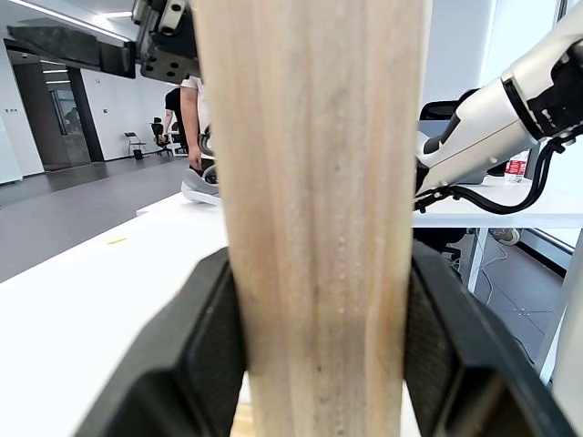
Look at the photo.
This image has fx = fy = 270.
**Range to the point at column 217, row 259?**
It's 2.9 inches away.

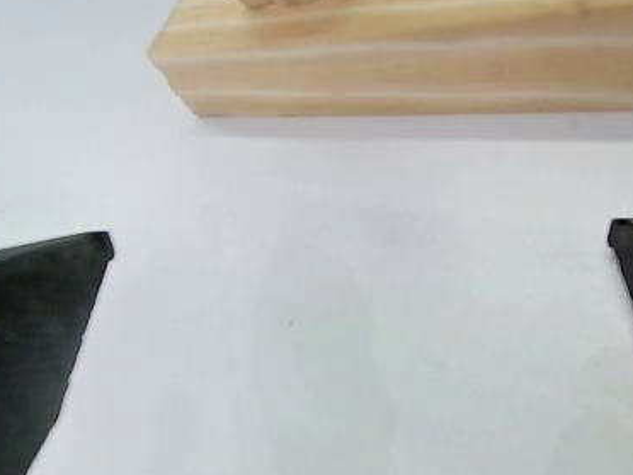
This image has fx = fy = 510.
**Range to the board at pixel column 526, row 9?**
It's 4.2 inches away.

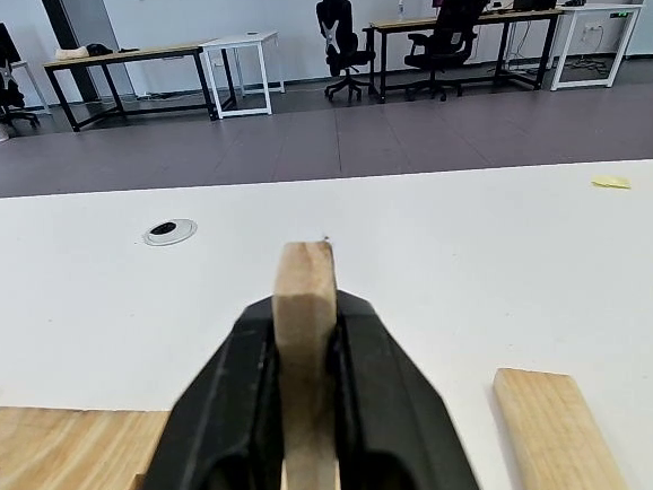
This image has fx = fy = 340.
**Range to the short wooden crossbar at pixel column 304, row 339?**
It's 2.7 inches away.

